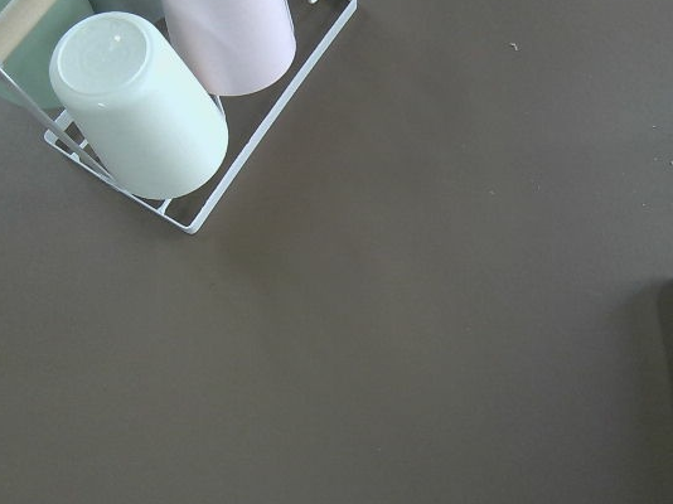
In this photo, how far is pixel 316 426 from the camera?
39.4cm

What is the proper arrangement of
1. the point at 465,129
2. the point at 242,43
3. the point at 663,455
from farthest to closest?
the point at 465,129 → the point at 663,455 → the point at 242,43

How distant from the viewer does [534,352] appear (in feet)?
1.32

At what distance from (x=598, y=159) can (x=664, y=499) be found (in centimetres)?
24.1

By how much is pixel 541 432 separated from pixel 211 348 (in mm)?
232

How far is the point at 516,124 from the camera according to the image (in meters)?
0.45

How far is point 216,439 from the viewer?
0.39 metres

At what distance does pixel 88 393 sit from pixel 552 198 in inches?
14.04

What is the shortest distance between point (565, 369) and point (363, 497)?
6.37 inches

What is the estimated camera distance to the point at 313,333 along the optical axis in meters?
0.41

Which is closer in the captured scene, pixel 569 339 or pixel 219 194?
pixel 569 339

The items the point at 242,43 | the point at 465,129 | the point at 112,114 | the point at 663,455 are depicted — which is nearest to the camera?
the point at 112,114

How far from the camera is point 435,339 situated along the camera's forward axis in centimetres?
40.7

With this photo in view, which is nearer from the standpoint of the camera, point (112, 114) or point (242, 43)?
point (112, 114)

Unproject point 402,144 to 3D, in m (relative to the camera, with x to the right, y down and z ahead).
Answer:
(0.050, -0.082, 0.443)

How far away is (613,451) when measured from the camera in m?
0.39

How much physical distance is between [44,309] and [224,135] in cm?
18.9

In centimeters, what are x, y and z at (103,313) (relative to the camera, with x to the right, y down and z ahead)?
(-16.3, 4.3, 41.6)

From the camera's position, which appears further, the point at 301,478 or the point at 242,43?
the point at 301,478

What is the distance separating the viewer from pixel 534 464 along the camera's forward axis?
38.5cm

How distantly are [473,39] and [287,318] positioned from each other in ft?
0.86

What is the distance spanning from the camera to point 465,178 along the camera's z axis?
1.429 ft

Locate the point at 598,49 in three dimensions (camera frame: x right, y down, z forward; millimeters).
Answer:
(207, -160, 459)
